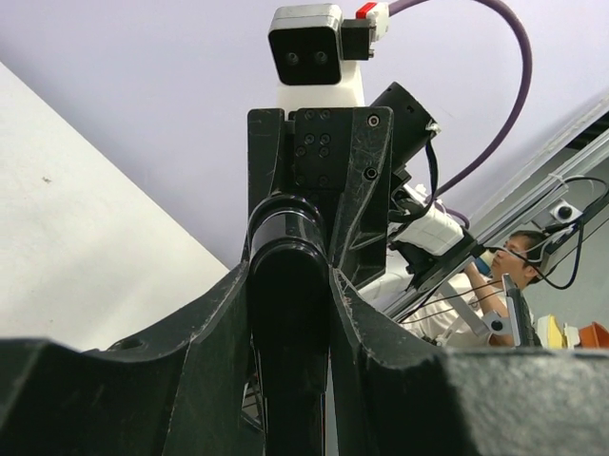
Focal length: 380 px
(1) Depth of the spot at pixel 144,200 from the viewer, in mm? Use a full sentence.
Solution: Seen from the camera, the spot at pixel 144,200 lies at a depth of 724 mm.
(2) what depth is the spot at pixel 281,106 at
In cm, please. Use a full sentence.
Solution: Seen from the camera, the spot at pixel 281,106 lies at a depth of 25.1 cm.
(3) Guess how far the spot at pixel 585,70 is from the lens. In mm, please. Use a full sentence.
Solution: The spot at pixel 585,70 has a depth from the camera of 749 mm.
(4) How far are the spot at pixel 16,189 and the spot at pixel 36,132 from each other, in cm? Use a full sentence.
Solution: A string stretched from the spot at pixel 16,189 to the spot at pixel 36,132 would measure 16.8 cm.
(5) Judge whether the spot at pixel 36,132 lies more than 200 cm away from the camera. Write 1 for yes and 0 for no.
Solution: 0
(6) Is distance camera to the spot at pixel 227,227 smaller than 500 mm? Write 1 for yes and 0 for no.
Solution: 0
